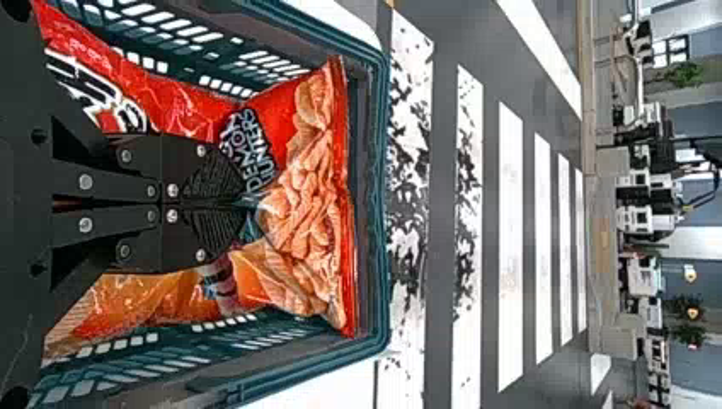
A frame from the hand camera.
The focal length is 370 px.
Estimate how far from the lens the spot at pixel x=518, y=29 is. About 11.2 ft
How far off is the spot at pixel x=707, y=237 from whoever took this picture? About 36.2 ft
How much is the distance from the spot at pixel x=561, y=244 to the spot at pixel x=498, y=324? About 6.7 ft
